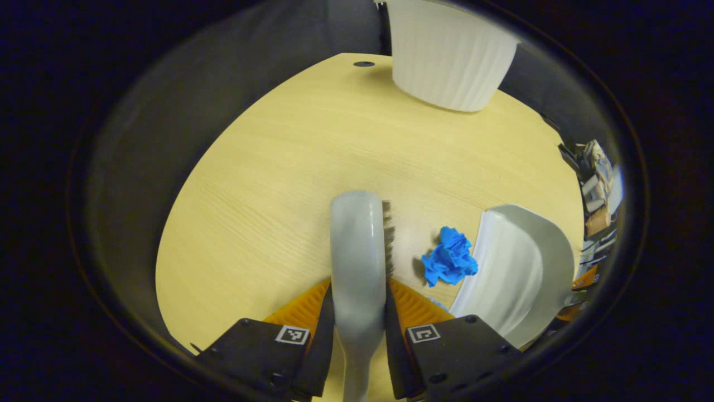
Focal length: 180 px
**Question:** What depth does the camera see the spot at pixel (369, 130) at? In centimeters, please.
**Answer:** Approximately 20.1 centimeters

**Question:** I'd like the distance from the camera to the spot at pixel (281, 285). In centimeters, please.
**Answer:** Approximately 14.5 centimeters

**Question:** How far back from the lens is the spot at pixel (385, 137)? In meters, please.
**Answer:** Approximately 0.196 meters

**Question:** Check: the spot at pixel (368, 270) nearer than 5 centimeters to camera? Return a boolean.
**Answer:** False

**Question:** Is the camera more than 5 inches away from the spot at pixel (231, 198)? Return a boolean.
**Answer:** True

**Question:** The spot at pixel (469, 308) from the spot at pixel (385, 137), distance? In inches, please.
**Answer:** Approximately 9.2 inches

